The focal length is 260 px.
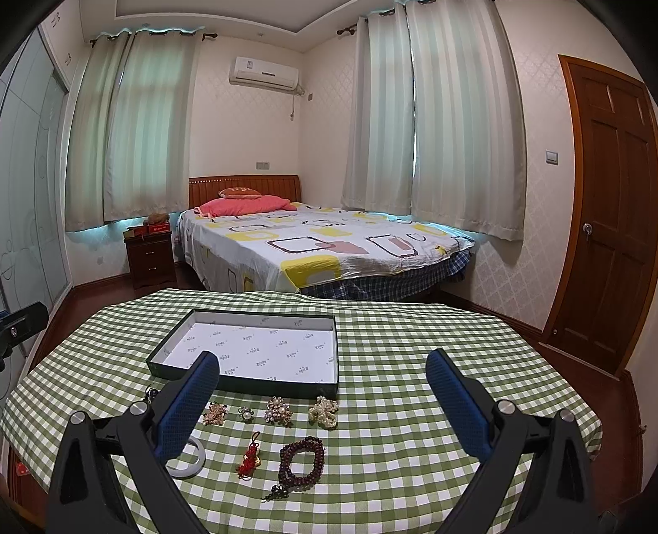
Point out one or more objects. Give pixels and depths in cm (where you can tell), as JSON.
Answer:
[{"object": "shallow dark box", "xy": [162, 364]}, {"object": "wooden door", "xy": [612, 214]}, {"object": "dark bead bracelet", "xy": [302, 462]}, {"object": "pale jade bangle", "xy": [196, 460]}, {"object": "green checked tablecloth", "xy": [412, 356], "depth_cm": 46.0}, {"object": "red knot charm", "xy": [248, 458], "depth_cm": 22.5}]

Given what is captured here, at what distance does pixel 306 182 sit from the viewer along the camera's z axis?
3015 millimetres

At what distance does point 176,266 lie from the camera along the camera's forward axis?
2247mm

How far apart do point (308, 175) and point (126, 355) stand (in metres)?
2.910

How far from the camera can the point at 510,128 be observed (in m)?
1.133

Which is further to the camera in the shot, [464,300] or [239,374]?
[464,300]

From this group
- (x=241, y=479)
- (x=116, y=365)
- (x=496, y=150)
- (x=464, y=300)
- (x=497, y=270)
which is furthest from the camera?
(x=464, y=300)

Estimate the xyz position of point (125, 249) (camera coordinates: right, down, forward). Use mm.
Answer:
(-2018, -209, 1949)

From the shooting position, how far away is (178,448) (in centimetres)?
5.8

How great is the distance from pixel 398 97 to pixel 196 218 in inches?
78.51

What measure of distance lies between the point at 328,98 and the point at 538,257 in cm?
261.0

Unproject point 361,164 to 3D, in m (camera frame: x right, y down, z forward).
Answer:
(0.306, -0.945, 2.208)

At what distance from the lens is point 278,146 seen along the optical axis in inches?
112.97

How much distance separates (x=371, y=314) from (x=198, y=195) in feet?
7.901

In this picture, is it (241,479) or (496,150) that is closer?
(241,479)

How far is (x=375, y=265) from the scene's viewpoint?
1000 mm

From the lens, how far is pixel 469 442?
0.062 metres

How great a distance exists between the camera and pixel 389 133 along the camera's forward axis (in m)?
1.900
